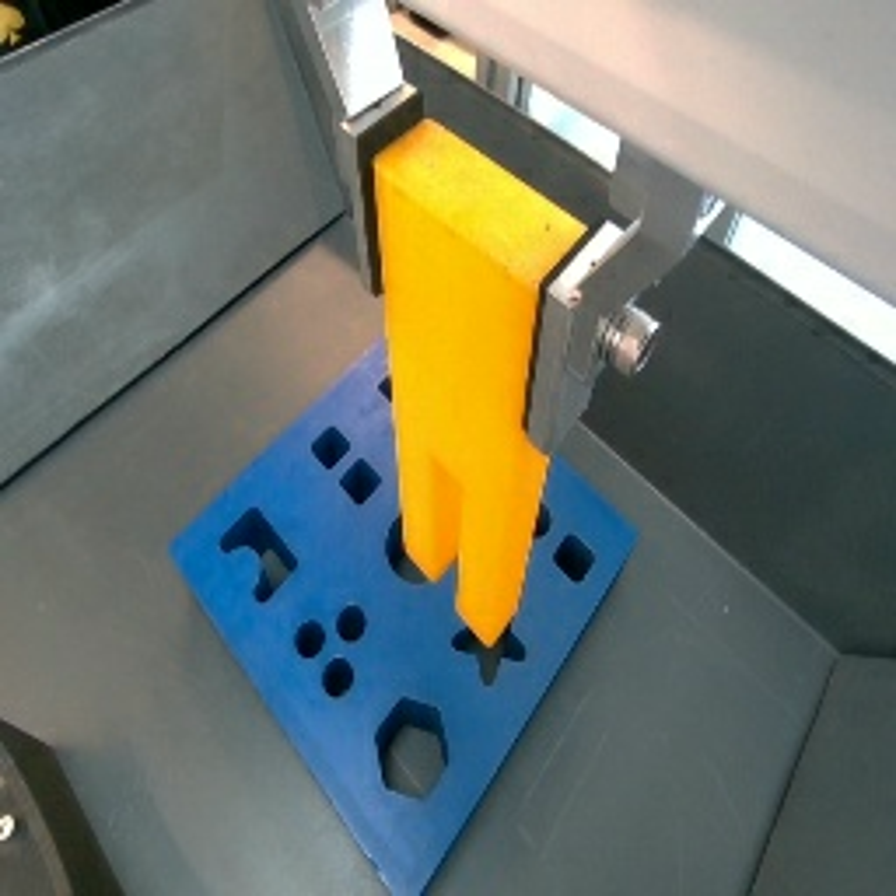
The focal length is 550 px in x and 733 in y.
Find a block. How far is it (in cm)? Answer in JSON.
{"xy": [463, 390], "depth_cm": 14.7}
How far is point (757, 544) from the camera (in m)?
0.406
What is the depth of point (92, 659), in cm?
37.9
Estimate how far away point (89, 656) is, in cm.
38.0
